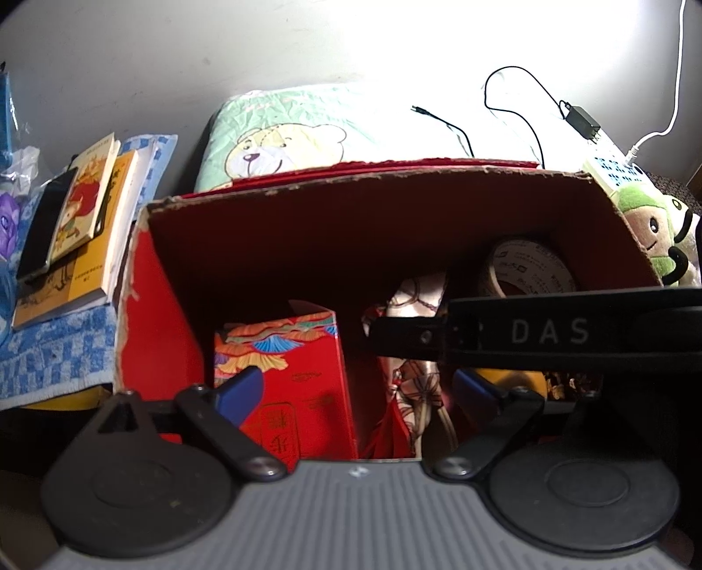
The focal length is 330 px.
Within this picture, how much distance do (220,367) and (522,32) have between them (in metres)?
0.698

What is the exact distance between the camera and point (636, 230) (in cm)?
21.7

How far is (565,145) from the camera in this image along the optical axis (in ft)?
1.486

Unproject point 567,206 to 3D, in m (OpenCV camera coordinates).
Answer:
(0.162, -0.067, 0.215)

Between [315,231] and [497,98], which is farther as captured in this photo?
[497,98]

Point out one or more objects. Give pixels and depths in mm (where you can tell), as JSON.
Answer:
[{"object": "blue checked cloth", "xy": [52, 351]}, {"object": "bear-print pillow", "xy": [285, 145], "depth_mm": 377}, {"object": "green plush toy", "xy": [653, 233]}, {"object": "open red cardboard box", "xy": [351, 246], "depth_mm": 204}, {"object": "small red patterned carton", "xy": [307, 373], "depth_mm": 181}, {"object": "power strip", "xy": [614, 167], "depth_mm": 386}]

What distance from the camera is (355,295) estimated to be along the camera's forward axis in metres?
0.254

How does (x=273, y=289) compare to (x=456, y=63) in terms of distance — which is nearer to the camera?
(x=273, y=289)

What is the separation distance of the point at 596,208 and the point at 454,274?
0.422 ft

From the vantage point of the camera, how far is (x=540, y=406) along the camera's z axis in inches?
3.17

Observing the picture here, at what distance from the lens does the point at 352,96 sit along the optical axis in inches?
18.07

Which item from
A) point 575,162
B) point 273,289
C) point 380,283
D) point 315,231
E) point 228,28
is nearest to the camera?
point 315,231

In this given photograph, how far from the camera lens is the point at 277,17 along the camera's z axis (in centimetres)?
35.9

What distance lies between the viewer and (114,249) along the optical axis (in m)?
0.281

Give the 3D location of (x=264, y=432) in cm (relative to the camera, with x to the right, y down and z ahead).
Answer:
(-5.3, 7.8, 16.4)

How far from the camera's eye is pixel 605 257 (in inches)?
7.45

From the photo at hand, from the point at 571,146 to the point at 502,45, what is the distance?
0.230 m

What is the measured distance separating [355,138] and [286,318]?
0.282 metres
